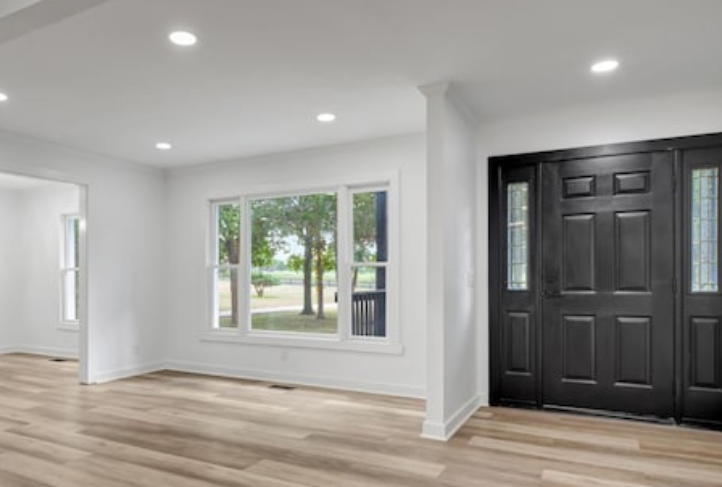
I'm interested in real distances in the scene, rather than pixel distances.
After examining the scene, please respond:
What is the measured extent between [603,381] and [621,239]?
1.17 meters

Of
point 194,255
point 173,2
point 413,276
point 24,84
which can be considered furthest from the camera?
point 194,255

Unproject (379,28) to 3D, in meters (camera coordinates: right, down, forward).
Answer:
(0.09, -1.19, 3.13)

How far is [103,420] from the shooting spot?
4.22 meters

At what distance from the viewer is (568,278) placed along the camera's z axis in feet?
15.6

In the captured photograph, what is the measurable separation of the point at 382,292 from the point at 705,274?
270 cm

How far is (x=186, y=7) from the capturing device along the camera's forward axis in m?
2.80

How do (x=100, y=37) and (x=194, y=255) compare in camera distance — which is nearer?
(x=100, y=37)

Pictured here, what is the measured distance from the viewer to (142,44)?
320 centimetres

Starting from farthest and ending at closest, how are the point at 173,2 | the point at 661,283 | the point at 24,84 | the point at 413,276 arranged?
the point at 413,276
the point at 661,283
the point at 24,84
the point at 173,2

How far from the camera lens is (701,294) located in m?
4.35

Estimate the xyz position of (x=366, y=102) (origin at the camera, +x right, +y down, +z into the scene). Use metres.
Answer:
(0.03, -1.11, 4.41)

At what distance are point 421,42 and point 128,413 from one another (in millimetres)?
3694

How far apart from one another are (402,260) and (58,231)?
5.52m

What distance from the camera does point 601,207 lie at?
15.3 feet

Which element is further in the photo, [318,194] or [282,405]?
[318,194]

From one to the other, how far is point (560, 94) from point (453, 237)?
53.0 inches

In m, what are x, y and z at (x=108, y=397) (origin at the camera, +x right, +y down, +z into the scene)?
(-2.46, 1.50, 5.05)

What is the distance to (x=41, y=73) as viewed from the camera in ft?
11.8

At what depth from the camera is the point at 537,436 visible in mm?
3981

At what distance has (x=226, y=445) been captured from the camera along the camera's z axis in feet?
11.9

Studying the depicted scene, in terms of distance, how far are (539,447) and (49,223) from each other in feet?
24.6

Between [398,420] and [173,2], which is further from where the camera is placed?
[398,420]
